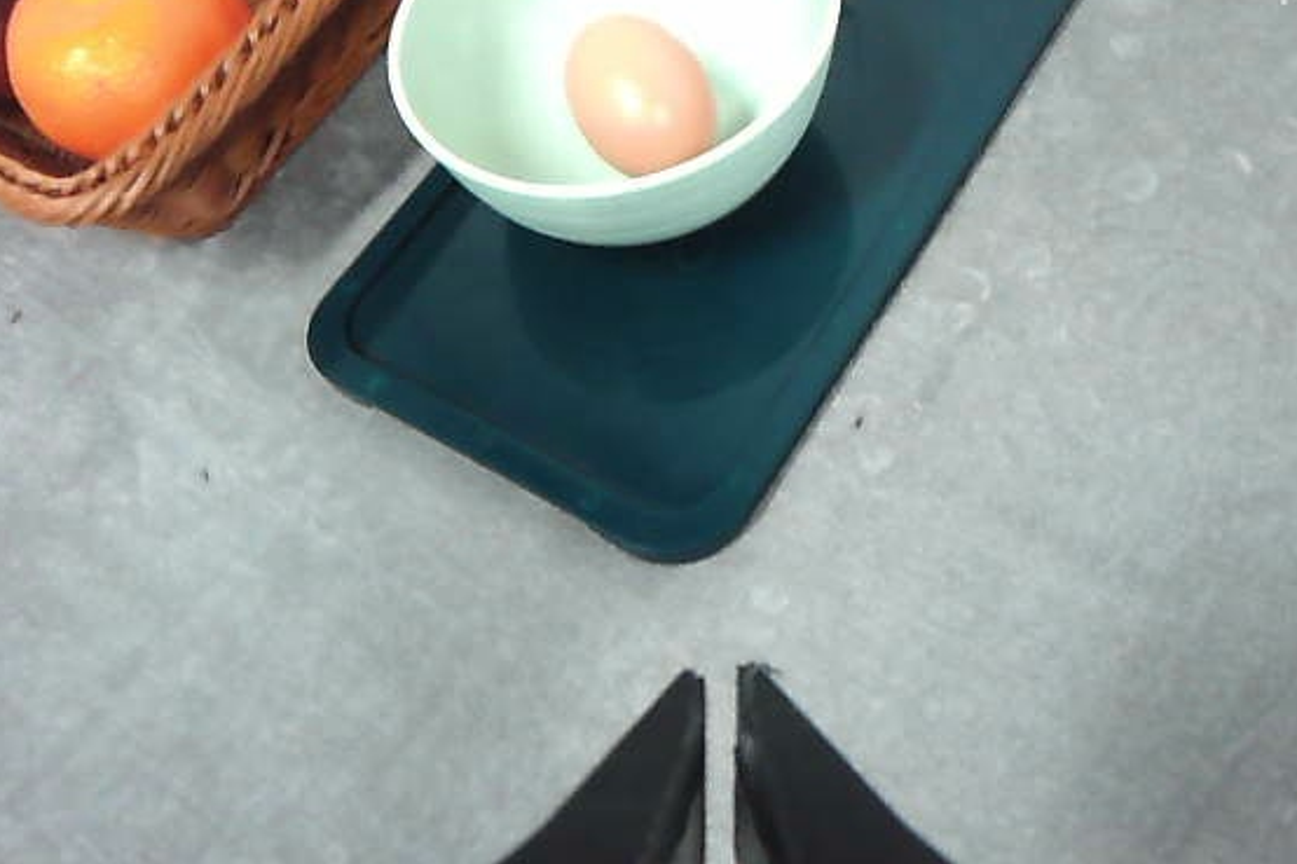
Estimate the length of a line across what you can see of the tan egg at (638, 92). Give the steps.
True span ≈ 4.3 cm
Edge pixels: (578, 127), (698, 59)
Span in pixels = √((698 − 578)² + (127 − 59)²) = 138 px
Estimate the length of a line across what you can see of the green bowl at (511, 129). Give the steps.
True span ≈ 12.2 cm
Edge pixels: (387, 69), (827, 69)
Span in pixels = 827 − 387 = 440 px
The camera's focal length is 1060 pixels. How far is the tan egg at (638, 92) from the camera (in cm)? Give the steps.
Depth = focal length × true span ÷ span in pixels = 1060 × 4.3 ÷ 138 = 33.0 cm
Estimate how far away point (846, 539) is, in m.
0.294
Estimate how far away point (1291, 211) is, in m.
0.317
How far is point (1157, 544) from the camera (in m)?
0.281
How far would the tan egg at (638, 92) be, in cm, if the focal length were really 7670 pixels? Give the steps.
Depth = focal length × true span ÷ span in pixels = 7670 × 4.3 ÷ 138 = 239.0 cm
